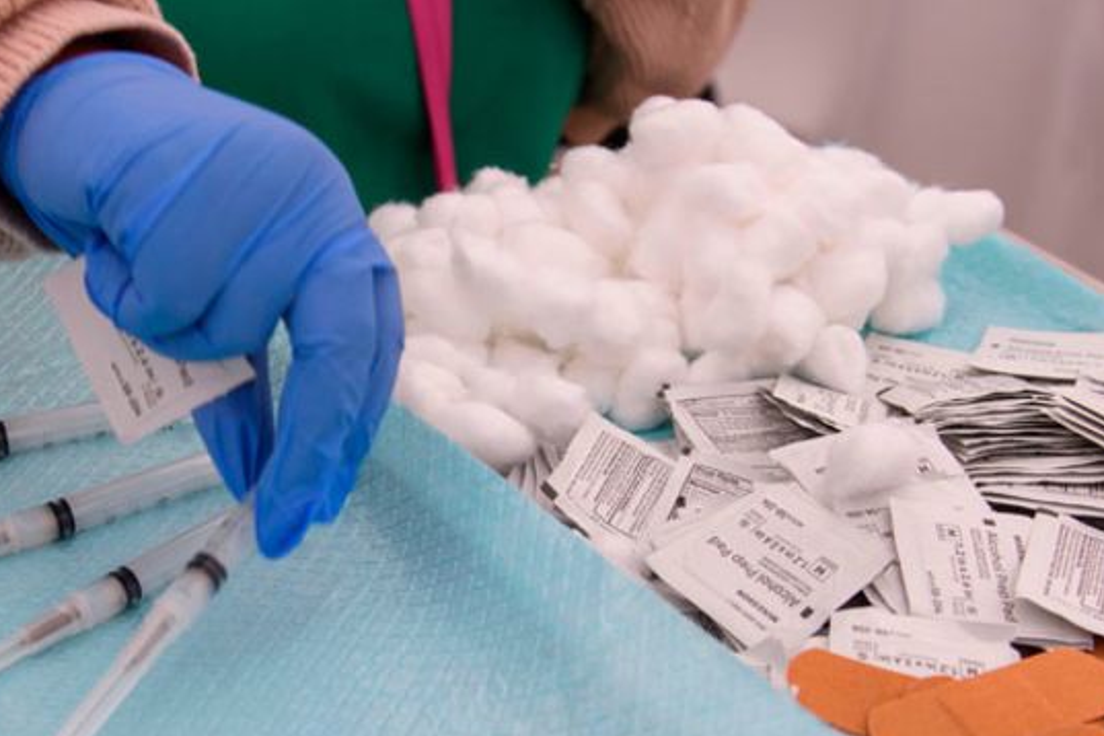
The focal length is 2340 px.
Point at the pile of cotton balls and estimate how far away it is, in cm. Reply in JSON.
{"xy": [658, 276], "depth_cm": 67.9}
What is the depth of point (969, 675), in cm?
56.1
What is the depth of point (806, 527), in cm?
60.3
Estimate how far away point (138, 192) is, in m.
0.53
